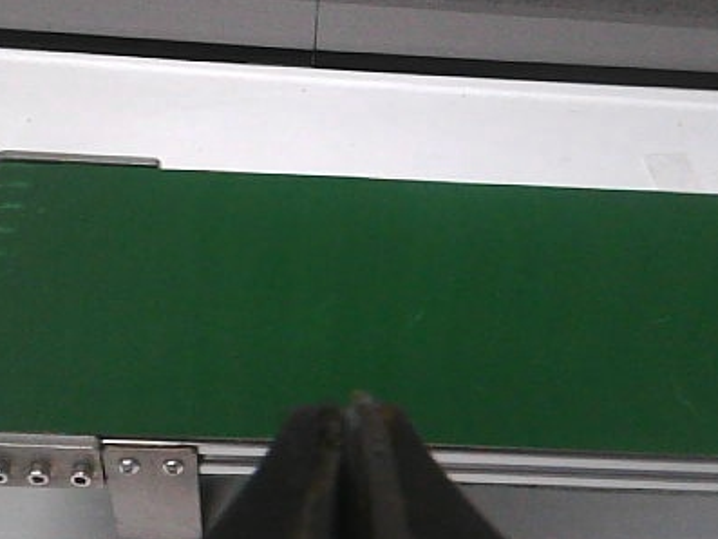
(1) So how far away from us is the spot at 641,387 in this picture? (in millimeters) Format: JSON
Solution: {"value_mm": 349}
(2) Length of the straight line joining the spot at 554,510 and the spot at 362,53? (in millimeters) Format: JSON
Solution: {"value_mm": 345}
(3) Compute the depth of the spot at 362,53 in camera coordinates. (in millimeters) Format: JSON
Solution: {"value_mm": 609}
(4) Quick one: the spot at 505,239 or the spot at 172,140, which is farther out from the camera? Format: JSON
Solution: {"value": "spot at 172,140"}
